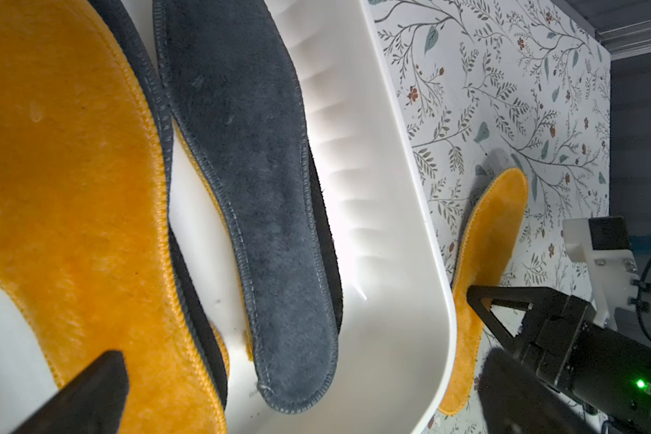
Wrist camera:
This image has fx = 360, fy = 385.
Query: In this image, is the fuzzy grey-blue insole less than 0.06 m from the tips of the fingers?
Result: no
